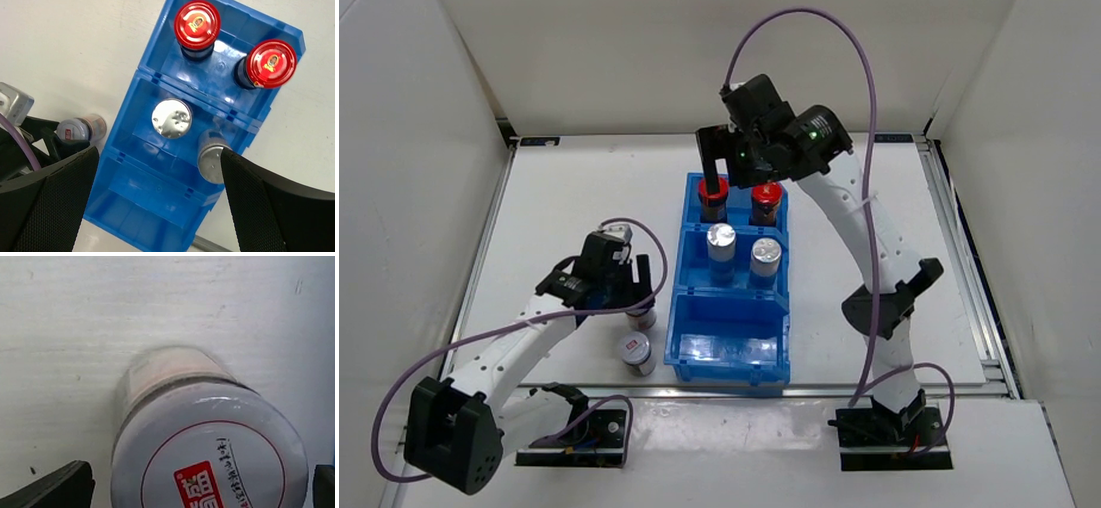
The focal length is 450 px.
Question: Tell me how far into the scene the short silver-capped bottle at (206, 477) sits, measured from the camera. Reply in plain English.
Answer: The camera's distance to the short silver-capped bottle at (206, 477) comes out to 12.8 centimetres.

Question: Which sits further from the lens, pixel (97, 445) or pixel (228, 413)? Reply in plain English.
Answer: Of pixel (228, 413) and pixel (97, 445), the more remote from the camera is pixel (97, 445).

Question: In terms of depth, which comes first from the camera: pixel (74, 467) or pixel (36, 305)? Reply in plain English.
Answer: Measured from the camera, the closer of pixel (74, 467) and pixel (36, 305) is pixel (74, 467).

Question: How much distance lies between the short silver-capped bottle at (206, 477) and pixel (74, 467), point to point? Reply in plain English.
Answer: A string stretched from the short silver-capped bottle at (206, 477) to pixel (74, 467) would measure 4.1 centimetres.

